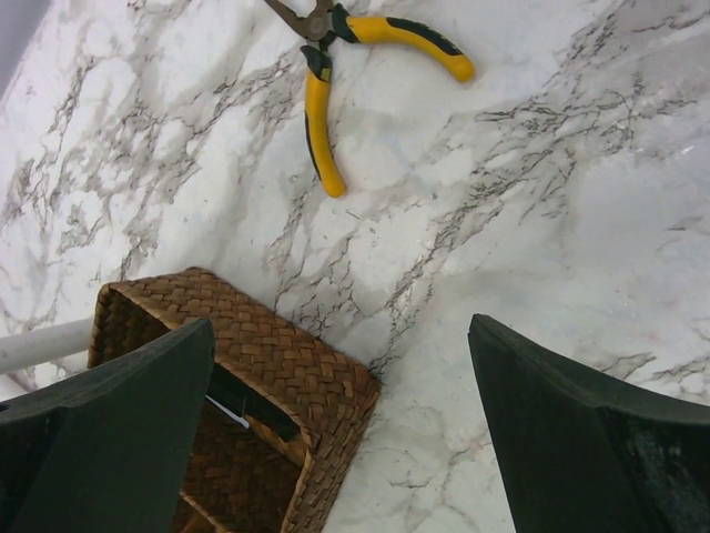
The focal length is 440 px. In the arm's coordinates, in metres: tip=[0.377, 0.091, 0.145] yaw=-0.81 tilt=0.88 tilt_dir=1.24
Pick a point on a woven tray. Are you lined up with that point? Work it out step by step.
Woven tray: pixel (252, 480)
Where the gripper would land if lowered vertically: (452, 278)
Error right in the image ≈ -0.134 m
Error up in the image ≈ -0.150 m
Image right, in the arm's axes = (cos(yaw), sin(yaw)) = (cos(-0.81), sin(-0.81)) = (0.689, -0.724)
Image up, in the arm's axes = (-sin(yaw), cos(yaw)) = (0.724, 0.689)
Move = error right · image right + error up · image up = -0.134 · (0.689, -0.724) + (-0.150) · (0.724, 0.689) = (-0.201, -0.006) m
Target = tip + move = (0.377, 0.091) + (-0.201, -0.006) = (0.176, 0.085) m
Distance to move = √((-0.201)² + (-0.006)²) = 0.201 m
Lined up (within 0.02 m)? 0.201 ≥ 0.02, so no
